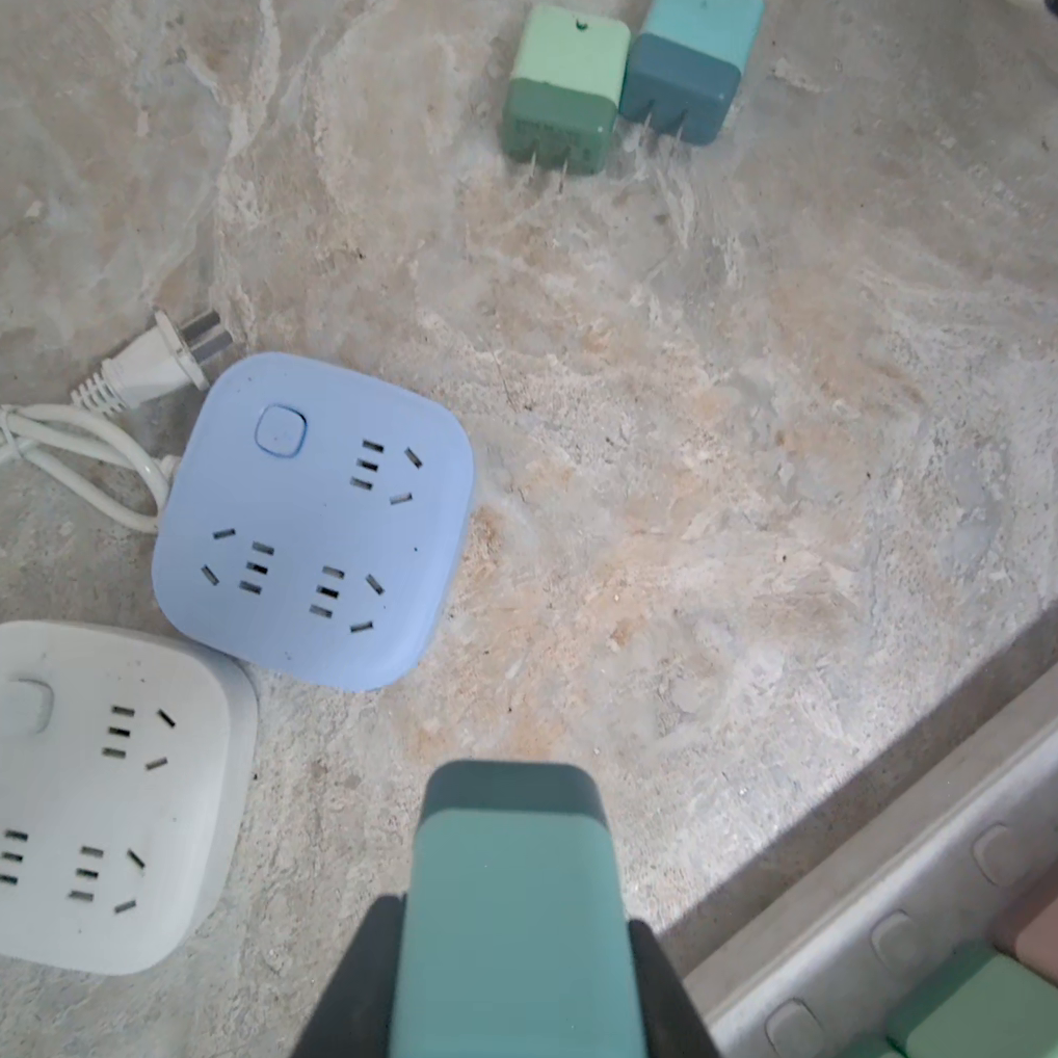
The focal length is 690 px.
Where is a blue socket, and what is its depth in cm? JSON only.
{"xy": [316, 519], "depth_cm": 23.5}
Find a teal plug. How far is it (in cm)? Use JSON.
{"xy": [511, 885], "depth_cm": 8.2}
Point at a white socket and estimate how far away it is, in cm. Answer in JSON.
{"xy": [75, 794], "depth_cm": 22.5}
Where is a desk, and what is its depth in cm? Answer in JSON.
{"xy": [771, 358], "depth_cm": 27.2}
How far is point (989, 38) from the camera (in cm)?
28.6
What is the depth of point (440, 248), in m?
0.278
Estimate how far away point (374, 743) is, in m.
0.256
